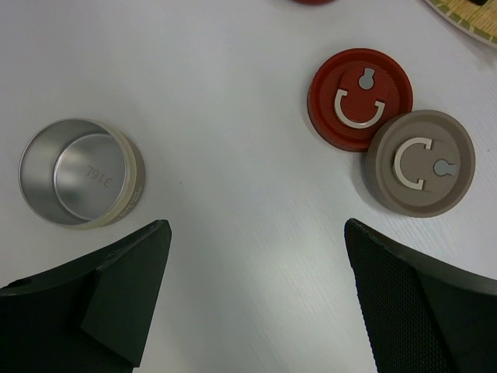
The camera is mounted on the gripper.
[request] How far must the arm move sideways so the gripper is aligned with the red lid at x=361, y=88? Measure in mm. No need to be exact.
[reply] Right 119 mm.
[request] Is the taupe lid at x=420, y=158 sitting left or right of the fingertips?
[reply] Right.
[request] How far forward is the taupe lid at x=420, y=158, measured from the fingertips along where the gripper points? Measure in mm. No need to be exact.
[reply] Around 149 mm.
[request] 290 mm forward along the gripper axis — would that still leave it short of the red lid at x=361, y=88? (Y/N)
[reply] N.
